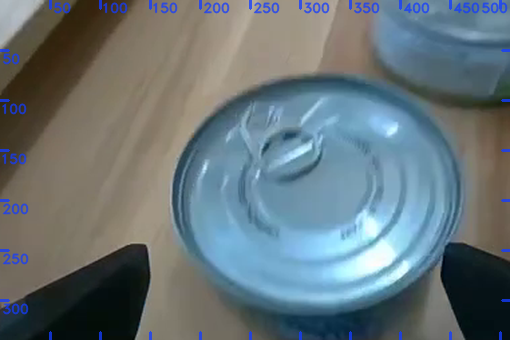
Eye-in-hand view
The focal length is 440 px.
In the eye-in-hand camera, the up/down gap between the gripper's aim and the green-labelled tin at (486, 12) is 6.3 centimeters up.
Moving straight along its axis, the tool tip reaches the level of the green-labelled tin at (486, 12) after 8.2 centimeters.
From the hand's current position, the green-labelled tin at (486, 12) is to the right.
